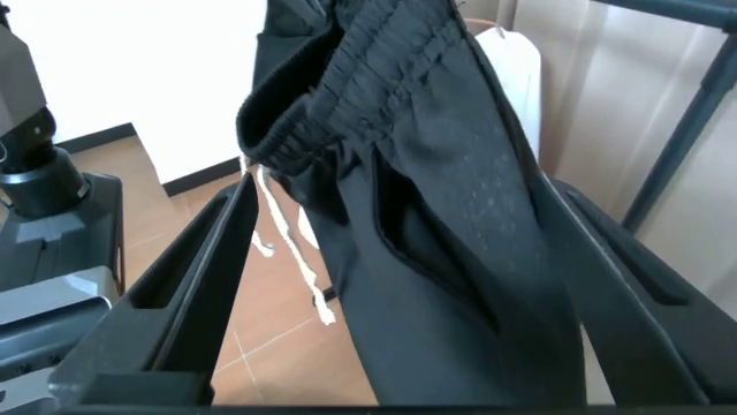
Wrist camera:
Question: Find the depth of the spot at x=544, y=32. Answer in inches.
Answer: Approximately 29.4 in.

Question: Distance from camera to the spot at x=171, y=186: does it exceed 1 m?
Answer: Yes.

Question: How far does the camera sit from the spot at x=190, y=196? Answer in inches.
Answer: It's 74.2 in away.

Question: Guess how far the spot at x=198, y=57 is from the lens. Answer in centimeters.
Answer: Maybe 164.5 cm.

